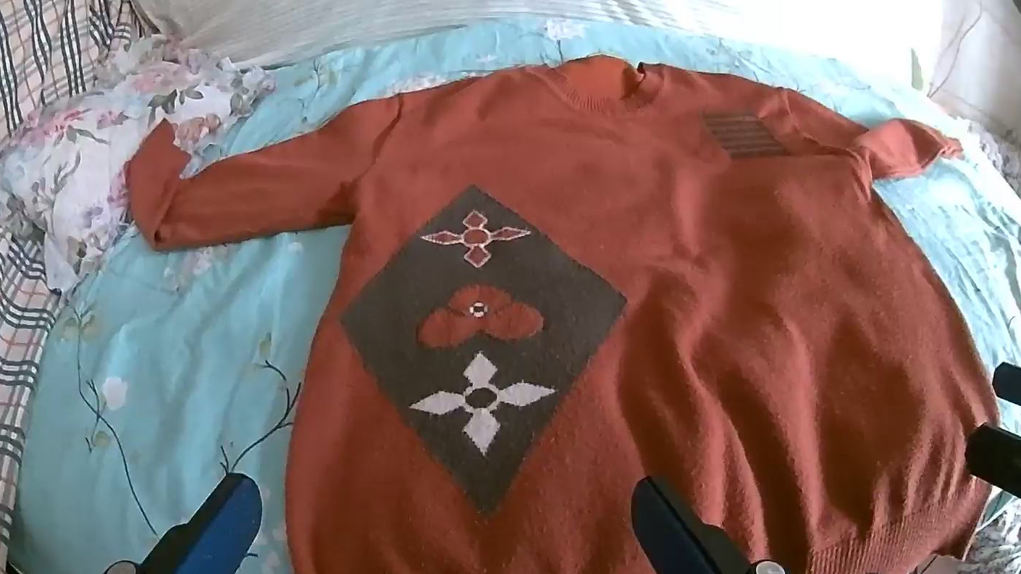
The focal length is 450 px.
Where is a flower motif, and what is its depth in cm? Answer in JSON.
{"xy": [476, 307], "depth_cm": 27.1}
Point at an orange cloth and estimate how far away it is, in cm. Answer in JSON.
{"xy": [605, 275], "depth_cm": 27.3}
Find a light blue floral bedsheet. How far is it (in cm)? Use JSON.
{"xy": [171, 369], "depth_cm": 29.2}
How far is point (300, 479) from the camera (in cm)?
22.4
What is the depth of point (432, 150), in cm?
38.2
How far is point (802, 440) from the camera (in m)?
0.178
